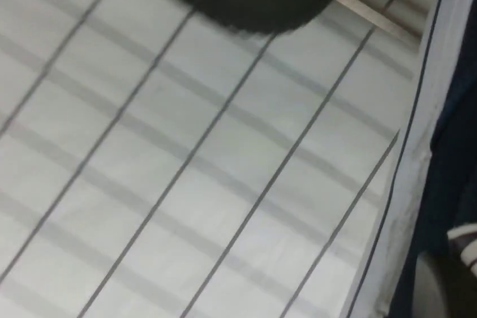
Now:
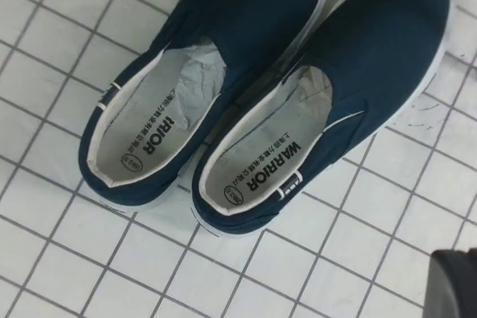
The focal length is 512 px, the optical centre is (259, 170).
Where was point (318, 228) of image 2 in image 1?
out of view
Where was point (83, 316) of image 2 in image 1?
out of view
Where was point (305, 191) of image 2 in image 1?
out of view
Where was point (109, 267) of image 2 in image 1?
out of view
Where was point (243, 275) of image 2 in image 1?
out of view
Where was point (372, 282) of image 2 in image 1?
out of view
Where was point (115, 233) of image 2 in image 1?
out of view
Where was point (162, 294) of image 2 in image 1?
out of view
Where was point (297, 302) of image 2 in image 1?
out of view
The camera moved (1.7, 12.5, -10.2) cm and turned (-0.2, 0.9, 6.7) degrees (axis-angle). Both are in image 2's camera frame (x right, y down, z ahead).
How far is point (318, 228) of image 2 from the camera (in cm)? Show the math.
In image 1: out of view, so can't triangulate
Depth by eye ≈ 39.7 cm
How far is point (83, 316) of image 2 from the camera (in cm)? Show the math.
In image 1: out of view, so can't triangulate
Depth by eye ≈ 37.0 cm
